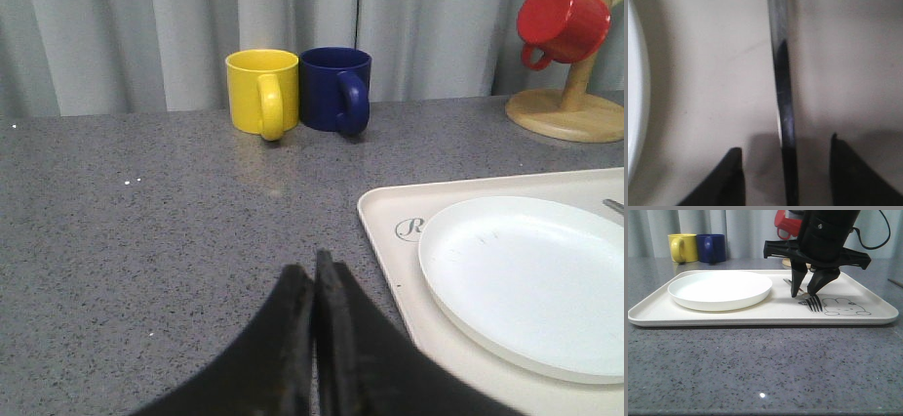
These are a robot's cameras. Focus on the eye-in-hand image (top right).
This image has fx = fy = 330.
Q1. What lateral offset separates the handle near x=779, y=46 from the gripper's fingertips, in centimetres? Answer in a sentence.
A1. Compared with the fingertips, the handle near x=779, y=46 sits off to the side by 0.4 cm to the left.

Q2. Distance from the jaw tips to the handle near x=779, y=46 along the approach axis, in centimetres? Answer in a sentence.
A2. The fingertips would draw even with the handle near x=779, y=46 after a forward move of 2.9 cm.

Q3. Which vertical way does the arm shift, in its camera's picture, to aim straight at the handle near x=779, y=46? Answer in a sentence.
A3. For pointing at the handle near x=779, y=46, the required shift in the wrist image is up.

